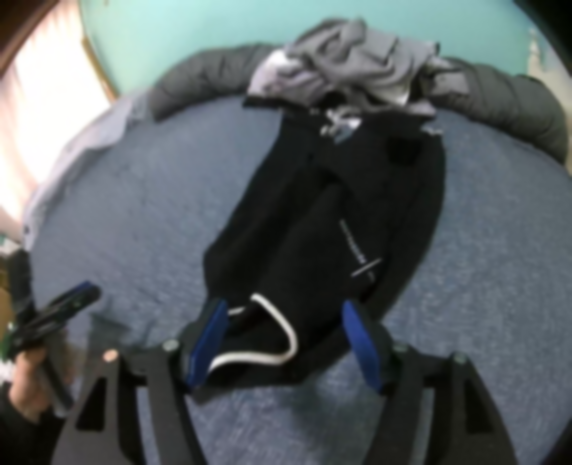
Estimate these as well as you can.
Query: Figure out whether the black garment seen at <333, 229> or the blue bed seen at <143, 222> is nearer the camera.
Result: The black garment.
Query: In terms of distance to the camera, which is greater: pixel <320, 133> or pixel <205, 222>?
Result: Pixel <320, 133>.
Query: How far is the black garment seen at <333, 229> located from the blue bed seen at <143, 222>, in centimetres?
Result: 35.6 centimeters.
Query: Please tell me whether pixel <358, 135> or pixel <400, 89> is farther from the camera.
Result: Pixel <400, 89>.
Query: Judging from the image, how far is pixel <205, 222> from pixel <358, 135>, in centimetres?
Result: 27.4 centimeters.
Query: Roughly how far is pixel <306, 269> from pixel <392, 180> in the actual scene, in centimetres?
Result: 16.9 centimeters.
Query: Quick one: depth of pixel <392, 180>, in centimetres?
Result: 25.5 centimeters.
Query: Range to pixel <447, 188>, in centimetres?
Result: 29.4 centimeters.
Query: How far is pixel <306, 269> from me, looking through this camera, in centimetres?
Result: 20.7 centimeters.
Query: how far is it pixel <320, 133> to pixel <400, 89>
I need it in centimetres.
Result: 24.1 centimeters.
